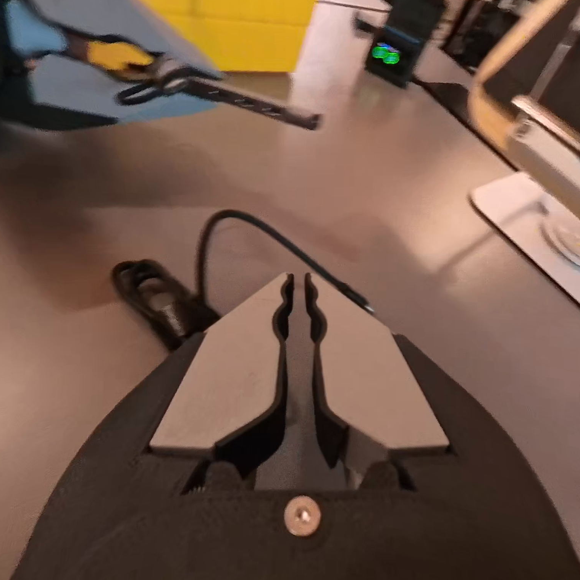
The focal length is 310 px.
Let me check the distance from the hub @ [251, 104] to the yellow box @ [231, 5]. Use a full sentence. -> In the real scene, the hub @ [251, 104] and the yellow box @ [231, 5] are separated by 8.5 inches, point to point.
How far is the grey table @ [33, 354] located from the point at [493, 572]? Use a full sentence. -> The distance separating the grey table @ [33, 354] and the point at [493, 572] is roughly 8.0 inches.
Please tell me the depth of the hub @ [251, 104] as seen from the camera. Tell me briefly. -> Measured from the camera, the hub @ [251, 104] is 7.3 inches away.
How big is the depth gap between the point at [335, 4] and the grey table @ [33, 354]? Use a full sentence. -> Measured from the camera, the point at [335, 4] sits behind the grey table @ [33, 354] by 18.0 inches.
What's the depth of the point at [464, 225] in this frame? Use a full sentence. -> The distance from the camera to the point at [464, 225] is 12.5 inches.
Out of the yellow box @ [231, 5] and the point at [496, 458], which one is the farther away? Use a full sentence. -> Checking the yellow box @ [231, 5] against the point at [496, 458], the farther from the camera turns out to be the yellow box @ [231, 5].
